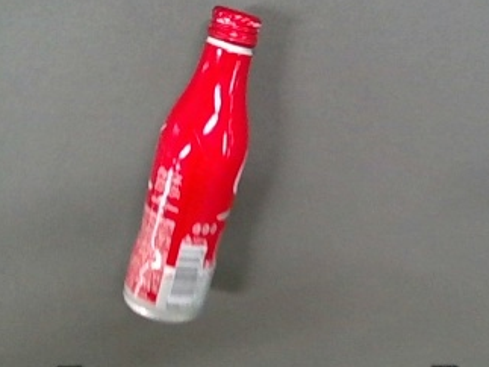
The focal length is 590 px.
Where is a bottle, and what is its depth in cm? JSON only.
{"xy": [202, 144], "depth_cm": 32.7}
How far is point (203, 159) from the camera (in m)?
0.328
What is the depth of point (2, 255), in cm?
38.8
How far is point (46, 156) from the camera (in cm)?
37.2
